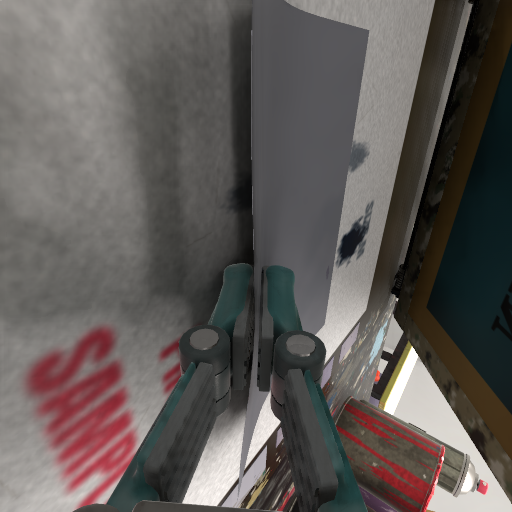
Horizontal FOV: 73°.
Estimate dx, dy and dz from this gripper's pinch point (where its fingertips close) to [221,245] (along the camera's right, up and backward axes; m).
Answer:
(-0.015, 0.025, -0.007)

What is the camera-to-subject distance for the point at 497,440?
12.48 inches

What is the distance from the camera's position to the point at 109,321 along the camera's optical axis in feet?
0.351

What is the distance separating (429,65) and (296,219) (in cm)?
24.1

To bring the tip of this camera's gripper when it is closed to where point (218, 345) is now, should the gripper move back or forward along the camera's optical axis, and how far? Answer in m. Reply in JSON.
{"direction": "back", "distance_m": 0.037}

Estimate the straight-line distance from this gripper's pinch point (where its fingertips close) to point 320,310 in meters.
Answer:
0.148

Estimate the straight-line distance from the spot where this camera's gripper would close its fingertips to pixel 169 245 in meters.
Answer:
0.042

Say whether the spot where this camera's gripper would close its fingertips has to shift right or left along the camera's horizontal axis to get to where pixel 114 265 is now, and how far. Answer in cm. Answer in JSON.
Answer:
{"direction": "left", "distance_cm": 4.3}

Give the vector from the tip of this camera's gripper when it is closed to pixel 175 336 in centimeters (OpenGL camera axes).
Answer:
(-3.2, -1.1, -0.1)

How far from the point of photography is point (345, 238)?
0.882ft

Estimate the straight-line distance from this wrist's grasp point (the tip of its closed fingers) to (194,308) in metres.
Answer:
0.026

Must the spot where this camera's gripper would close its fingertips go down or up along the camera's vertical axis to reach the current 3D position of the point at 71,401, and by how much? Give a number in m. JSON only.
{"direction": "down", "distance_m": 0.024}

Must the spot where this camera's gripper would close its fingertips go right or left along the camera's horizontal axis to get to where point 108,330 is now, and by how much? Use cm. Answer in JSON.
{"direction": "left", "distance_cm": 4.7}

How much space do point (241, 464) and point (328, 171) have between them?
0.536 ft

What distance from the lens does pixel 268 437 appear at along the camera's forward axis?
263mm

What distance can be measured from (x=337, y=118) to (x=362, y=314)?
26.8cm

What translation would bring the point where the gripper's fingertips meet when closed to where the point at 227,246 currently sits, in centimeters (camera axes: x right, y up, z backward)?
(-1.3, 2.5, -1.1)

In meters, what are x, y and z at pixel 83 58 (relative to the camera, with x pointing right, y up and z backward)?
(-0.039, 0.045, -0.078)

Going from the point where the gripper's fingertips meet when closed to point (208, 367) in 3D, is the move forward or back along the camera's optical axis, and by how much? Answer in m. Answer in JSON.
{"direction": "back", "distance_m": 0.043}

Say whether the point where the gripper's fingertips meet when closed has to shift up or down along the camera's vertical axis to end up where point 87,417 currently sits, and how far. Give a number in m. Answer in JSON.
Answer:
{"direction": "down", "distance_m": 0.032}
